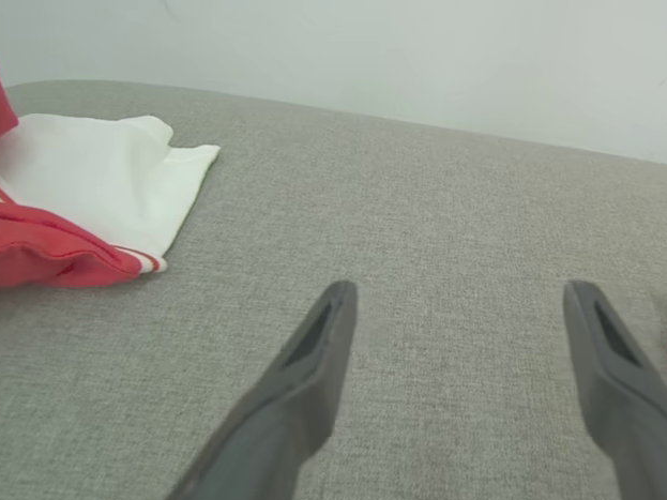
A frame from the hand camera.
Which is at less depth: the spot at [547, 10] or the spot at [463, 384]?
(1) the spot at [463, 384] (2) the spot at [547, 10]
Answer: 1
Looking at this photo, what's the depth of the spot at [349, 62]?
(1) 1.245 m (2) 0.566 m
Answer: 2
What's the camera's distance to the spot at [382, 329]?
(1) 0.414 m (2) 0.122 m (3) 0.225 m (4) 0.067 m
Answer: 3
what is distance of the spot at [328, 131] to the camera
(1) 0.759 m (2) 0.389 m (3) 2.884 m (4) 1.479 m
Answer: 2
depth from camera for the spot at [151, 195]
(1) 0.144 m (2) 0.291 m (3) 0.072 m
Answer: 2
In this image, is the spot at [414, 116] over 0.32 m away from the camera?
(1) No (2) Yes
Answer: 2
